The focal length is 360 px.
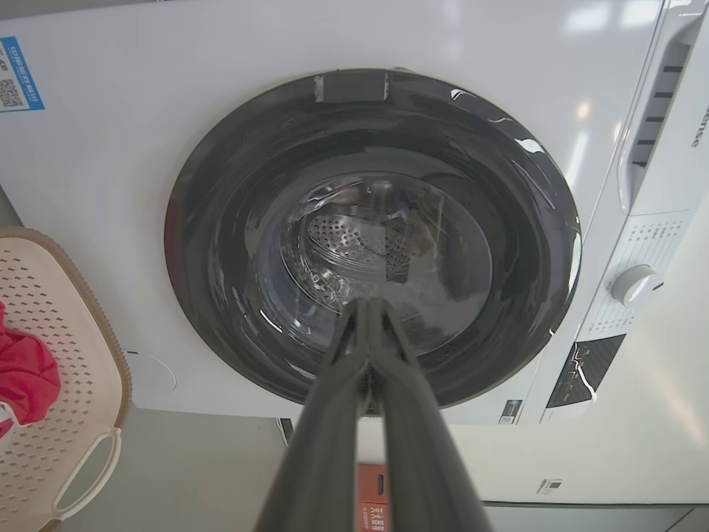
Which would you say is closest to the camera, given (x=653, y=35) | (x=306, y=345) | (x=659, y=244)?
(x=653, y=35)

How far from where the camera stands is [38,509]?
42.2cm

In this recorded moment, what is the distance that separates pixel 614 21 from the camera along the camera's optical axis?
12.08 inches

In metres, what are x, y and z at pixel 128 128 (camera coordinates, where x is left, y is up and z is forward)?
(0.251, 0.152, 0.412)

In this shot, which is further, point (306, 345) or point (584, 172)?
point (306, 345)

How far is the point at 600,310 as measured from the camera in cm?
49.8

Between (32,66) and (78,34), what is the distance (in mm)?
69

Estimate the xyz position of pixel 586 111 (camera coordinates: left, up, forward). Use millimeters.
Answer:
(-234, 156, 354)

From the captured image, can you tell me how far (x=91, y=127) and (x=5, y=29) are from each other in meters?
0.108

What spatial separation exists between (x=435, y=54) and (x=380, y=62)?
0.168 ft

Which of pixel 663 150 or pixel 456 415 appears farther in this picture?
pixel 456 415

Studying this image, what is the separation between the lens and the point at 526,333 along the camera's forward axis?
0.493m

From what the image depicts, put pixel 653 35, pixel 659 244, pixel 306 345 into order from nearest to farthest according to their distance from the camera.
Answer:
pixel 653 35 < pixel 659 244 < pixel 306 345

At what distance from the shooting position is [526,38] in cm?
32.1

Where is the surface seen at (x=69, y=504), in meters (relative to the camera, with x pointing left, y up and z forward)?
(0.376, -0.313, 0.460)

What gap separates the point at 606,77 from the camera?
1.097 feet

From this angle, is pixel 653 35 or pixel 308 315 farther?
pixel 308 315

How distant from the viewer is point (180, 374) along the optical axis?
673mm

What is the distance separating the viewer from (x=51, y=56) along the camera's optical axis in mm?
366

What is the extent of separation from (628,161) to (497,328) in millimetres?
260

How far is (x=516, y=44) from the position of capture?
1.068ft

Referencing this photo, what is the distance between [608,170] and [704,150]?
105 millimetres

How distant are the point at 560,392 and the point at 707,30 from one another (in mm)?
540
